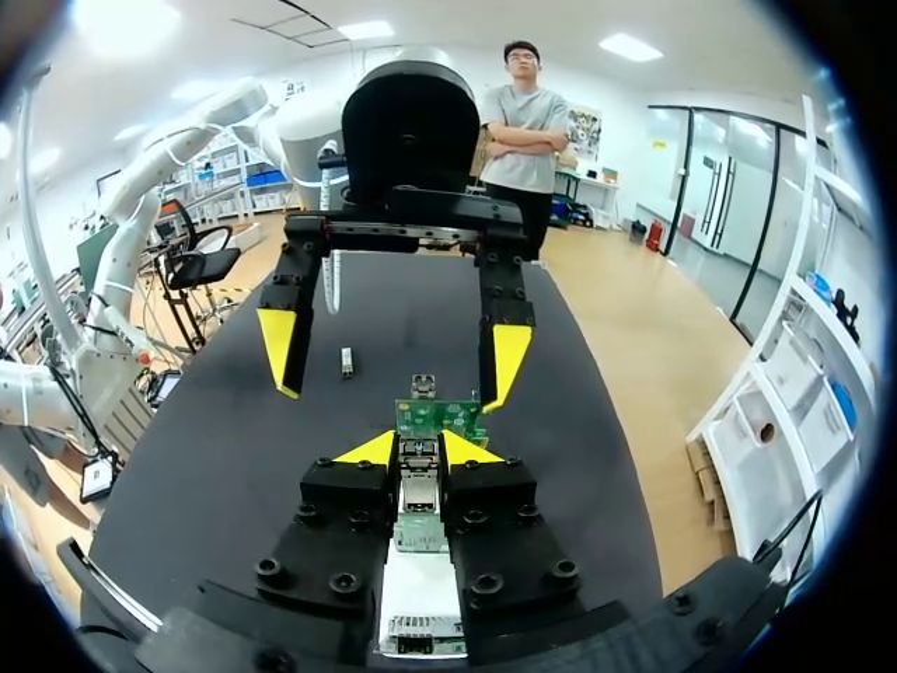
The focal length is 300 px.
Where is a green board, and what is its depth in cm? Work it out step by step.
Location: (422, 419)
Edge pixels: (396, 421), (477, 424)
Size in the image = √((477 - 396)² + (424 - 421)²) = 81 px
Real size ≈ 5.7 cm
Depth = focal length · real size / size in the image = 300 · 5.7 / 81 = 21.1 cm
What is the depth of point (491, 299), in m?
0.14
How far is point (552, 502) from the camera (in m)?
0.25
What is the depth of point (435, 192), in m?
0.15
